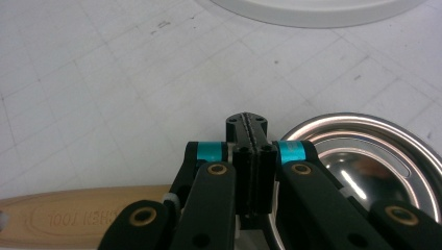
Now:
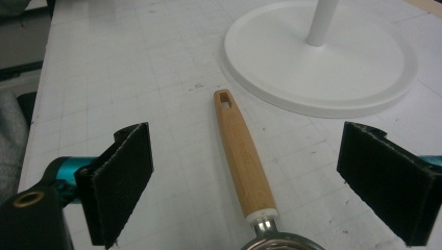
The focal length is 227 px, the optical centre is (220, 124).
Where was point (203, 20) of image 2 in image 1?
out of view
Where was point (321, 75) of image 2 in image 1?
out of view
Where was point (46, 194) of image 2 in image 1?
on the gripper
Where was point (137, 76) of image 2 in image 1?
[67, 32]
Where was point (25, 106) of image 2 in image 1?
out of view
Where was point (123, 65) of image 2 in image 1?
[42, 21]
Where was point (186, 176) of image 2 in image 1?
hidden
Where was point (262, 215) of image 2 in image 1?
hidden
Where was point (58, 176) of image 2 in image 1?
on the gripper
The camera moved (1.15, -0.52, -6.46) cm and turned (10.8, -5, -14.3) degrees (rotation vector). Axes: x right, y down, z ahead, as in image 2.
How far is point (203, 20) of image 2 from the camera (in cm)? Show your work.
Match in image 1: out of view, so can't triangulate
Depth by eye: about 32.2 cm
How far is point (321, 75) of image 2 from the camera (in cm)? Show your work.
Match in image 1: out of view, so can't triangulate
Depth by eye: about 22.0 cm
